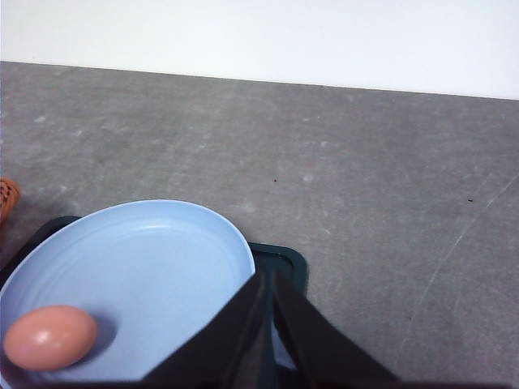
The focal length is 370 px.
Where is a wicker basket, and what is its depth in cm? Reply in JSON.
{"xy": [10, 190], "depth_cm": 33.3}
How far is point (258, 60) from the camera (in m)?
0.66
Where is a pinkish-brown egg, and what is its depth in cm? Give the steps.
Location: (49, 338)
Edge pixels: (42, 307), (57, 368)
Span in pixels = sqrt((57 - 42)^2 + (368 - 307)^2) = 63 px
Real span ≈ 4.4 cm
Distance = focal length * real span / span in pixels = 370 * 4.4 / 63 = 25.8 cm
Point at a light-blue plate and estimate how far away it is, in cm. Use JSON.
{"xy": [152, 267], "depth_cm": 33.4}
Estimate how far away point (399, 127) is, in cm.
55.5
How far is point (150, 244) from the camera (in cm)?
35.2
